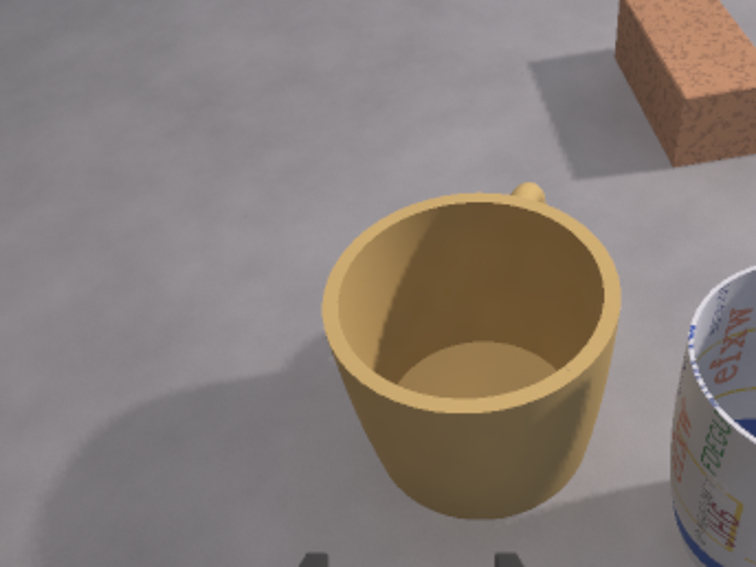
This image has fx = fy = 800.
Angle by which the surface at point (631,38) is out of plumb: 1°
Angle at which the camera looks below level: 45°
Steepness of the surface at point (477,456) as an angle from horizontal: 87°
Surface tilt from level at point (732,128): 90°
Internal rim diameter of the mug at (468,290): 7.8cm
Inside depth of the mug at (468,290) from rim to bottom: 6.6cm
